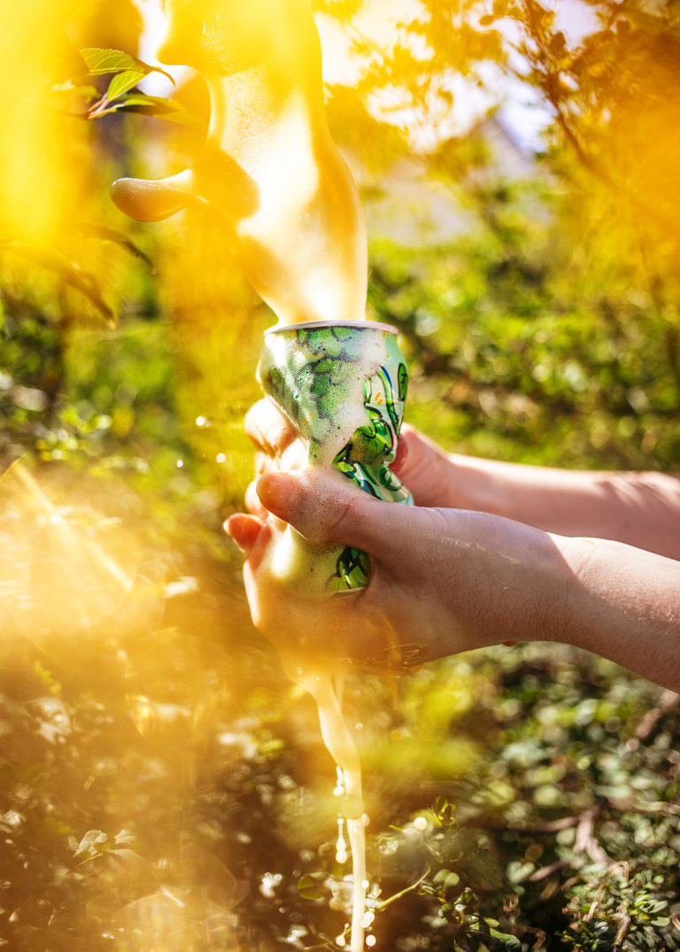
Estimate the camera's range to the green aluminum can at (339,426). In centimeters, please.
31.7 centimeters
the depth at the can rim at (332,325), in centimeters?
32.2 centimeters
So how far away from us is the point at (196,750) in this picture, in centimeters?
42.6 centimeters
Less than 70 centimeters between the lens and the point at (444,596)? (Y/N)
Y
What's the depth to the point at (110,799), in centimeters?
38.9 centimeters
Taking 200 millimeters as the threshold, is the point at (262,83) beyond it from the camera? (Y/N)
Y
